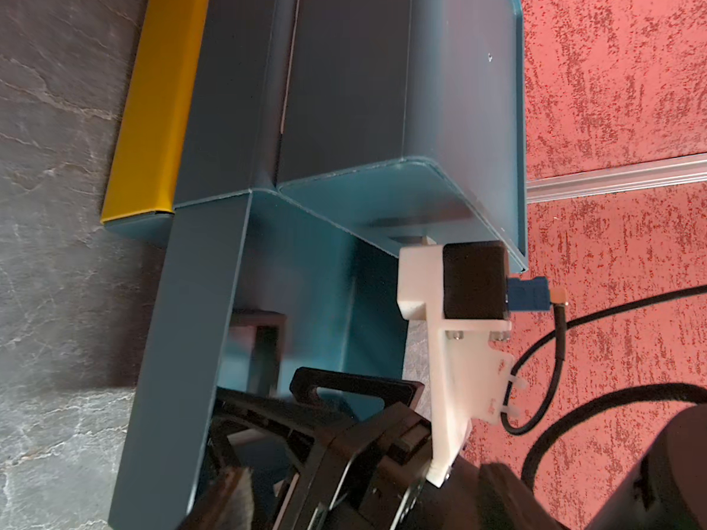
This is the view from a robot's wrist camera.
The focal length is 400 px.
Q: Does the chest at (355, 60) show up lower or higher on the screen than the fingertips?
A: higher
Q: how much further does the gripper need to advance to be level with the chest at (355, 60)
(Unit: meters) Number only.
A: 0.115
